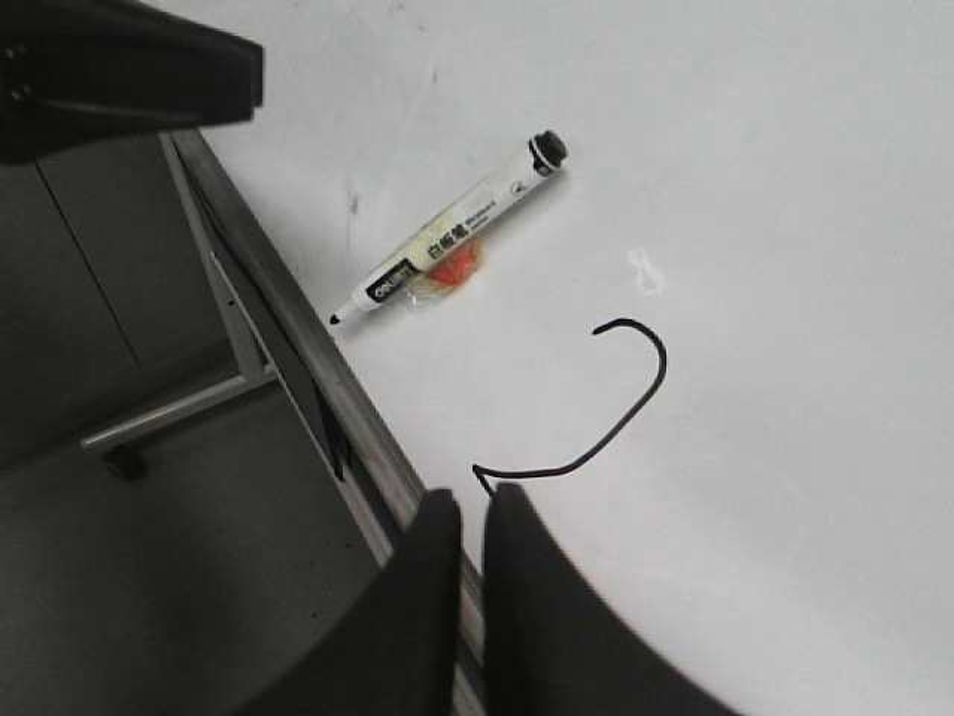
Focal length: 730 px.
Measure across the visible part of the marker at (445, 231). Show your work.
Actual size ~ 1.6 cm
Edges: (435, 218), (459, 247)
Size in the image = sqrt((459 - 435)**2 + (247 - 218)**2) = 38 px
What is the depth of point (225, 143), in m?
0.456
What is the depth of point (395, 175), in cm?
35.8
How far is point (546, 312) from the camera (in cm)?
29.3
